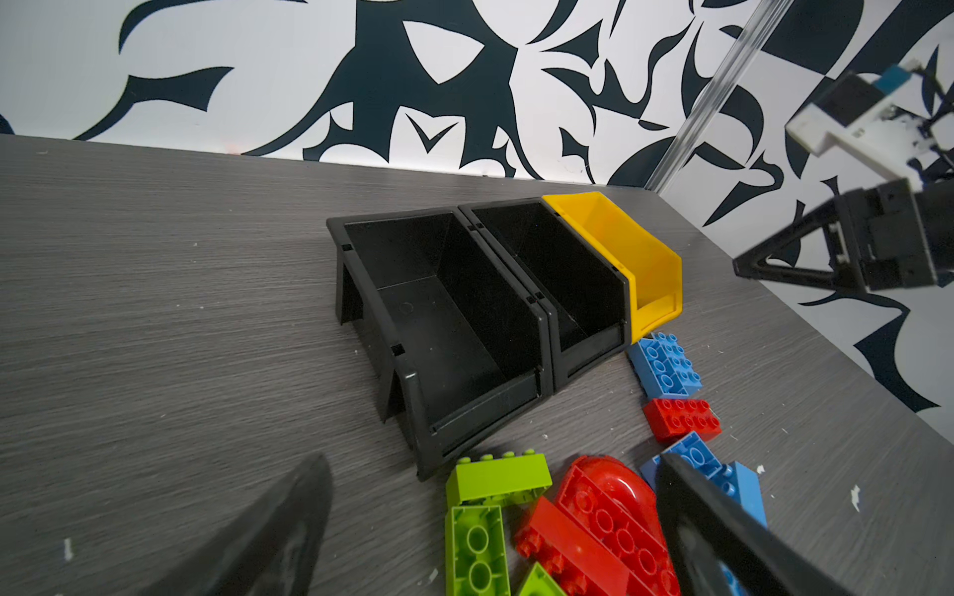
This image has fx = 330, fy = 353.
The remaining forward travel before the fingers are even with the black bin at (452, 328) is 0.211 m.
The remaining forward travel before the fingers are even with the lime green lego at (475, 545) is 0.051 m.
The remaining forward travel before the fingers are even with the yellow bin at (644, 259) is 0.339 m.
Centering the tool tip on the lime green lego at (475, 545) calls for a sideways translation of 0.007 m left.
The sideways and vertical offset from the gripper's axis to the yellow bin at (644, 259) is 0.207 m right and 0.080 m down.
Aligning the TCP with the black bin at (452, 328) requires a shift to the left.
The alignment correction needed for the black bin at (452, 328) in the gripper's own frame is 0.032 m left and 0.092 m down.
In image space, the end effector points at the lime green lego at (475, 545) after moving down.
